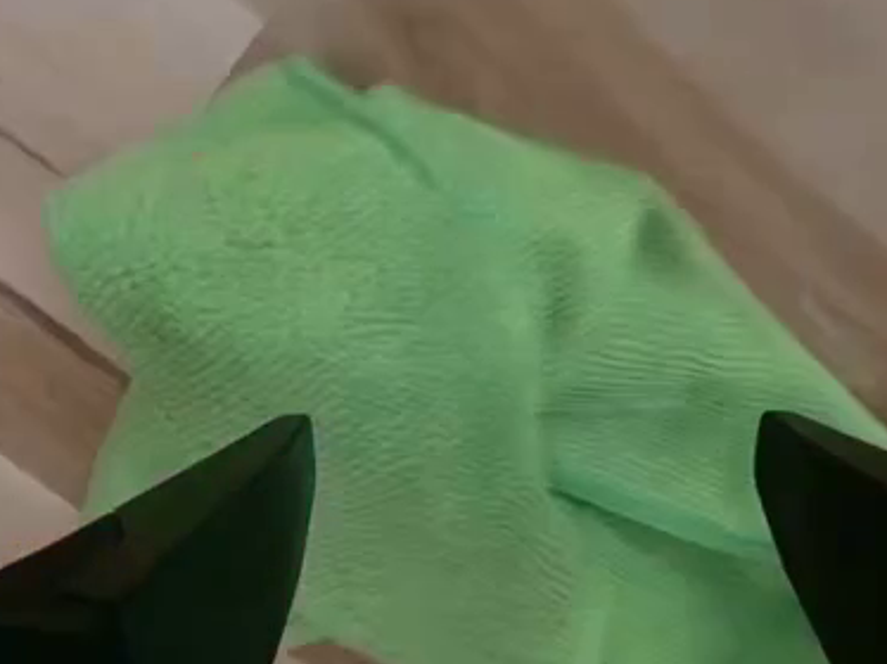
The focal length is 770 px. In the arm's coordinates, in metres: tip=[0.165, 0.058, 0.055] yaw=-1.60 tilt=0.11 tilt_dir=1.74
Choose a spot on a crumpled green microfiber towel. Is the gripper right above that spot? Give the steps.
Crumpled green microfiber towel: pixel (458, 409)
Where the gripper would land: (549, 303)
Offset right in the image ≈ -0.019 m
Offset up in the image ≈ -0.025 m
Image right, in the arm's axes = (cos(yaw), sin(yaw)) = (cos(-1.60), sin(-1.60)) = (-0.029, -1.000)
Image up, in the arm's axes = (-sin(yaw), cos(yaw)) = (1.000, -0.029)
Move = offset right × image right + offset up × image up = -0.019 × (-0.029, -1.000) + (-0.025) × (1.000, -0.029) = (-0.024, 0.020) m
Goal = tip + move = (0.165, 0.058) + (-0.024, 0.020) = (0.141, 0.078) m
Length of the move = √((-0.024)² + 0.020²) = 0.031 m
Lined up (within 0.02 m)? 0.031 ≥ 0.02, so no
